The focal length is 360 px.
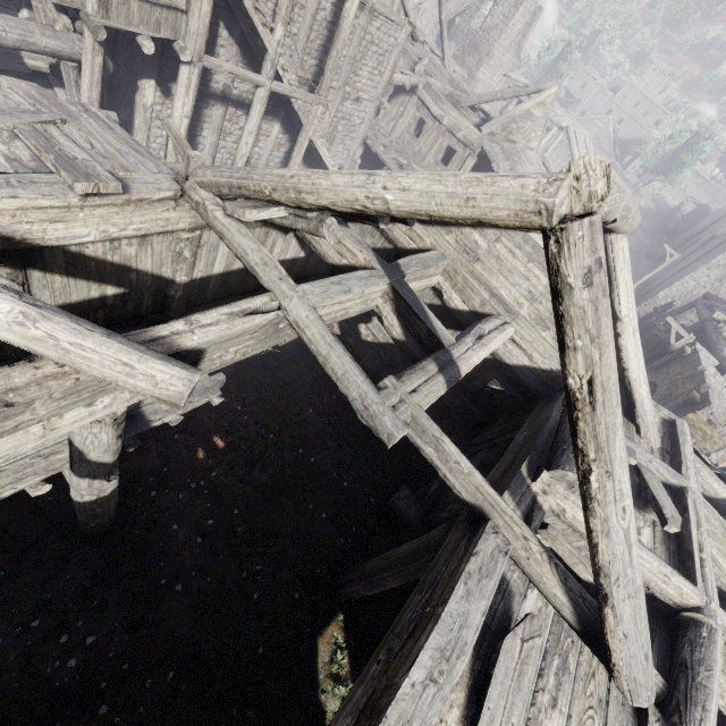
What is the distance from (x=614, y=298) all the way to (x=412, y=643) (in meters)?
6.62

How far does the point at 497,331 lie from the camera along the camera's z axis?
7.43 metres

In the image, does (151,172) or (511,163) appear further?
(511,163)

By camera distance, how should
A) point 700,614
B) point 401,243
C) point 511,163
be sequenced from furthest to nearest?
point 511,163, point 401,243, point 700,614

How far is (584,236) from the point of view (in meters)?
2.83

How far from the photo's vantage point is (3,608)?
592cm

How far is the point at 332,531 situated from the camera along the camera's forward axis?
9.08 metres

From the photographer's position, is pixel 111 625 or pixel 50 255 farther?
pixel 111 625

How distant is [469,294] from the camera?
8.24 meters

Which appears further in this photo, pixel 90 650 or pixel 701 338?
pixel 701 338

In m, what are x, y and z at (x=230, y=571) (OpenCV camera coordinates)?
(-2.77, 4.37, 7.62)

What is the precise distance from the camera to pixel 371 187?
146 inches

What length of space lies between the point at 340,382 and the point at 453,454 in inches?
68.9

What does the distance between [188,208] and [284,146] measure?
13114mm

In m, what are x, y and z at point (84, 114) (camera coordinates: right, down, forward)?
(-4.41, -3.95, 5.75)

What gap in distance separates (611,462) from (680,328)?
1886 cm

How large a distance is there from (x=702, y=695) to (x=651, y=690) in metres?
0.71

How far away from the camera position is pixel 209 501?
26.6 ft

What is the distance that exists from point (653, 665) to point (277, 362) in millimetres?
9972

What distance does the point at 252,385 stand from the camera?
34.2 ft

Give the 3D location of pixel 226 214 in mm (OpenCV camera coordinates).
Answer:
(-1993, -2159, 5293)

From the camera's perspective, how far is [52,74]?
420 inches

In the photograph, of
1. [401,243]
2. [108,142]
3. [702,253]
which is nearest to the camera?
[108,142]
